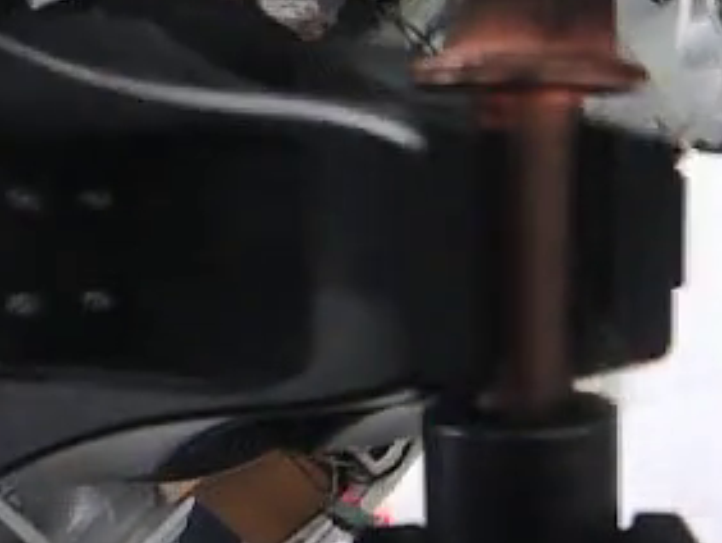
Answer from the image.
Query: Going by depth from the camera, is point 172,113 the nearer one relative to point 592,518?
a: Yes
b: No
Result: b
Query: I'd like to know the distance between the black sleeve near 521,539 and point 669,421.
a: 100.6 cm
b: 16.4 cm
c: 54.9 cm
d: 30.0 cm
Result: c
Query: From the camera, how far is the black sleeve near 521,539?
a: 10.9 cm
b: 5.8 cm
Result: a
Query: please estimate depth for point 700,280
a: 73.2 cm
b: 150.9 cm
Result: a
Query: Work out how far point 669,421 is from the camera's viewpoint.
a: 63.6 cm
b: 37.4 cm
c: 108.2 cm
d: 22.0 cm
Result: a
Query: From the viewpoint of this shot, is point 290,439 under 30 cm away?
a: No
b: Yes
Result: b
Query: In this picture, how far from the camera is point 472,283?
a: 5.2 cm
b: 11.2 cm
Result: b
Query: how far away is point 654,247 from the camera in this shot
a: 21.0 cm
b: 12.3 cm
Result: b
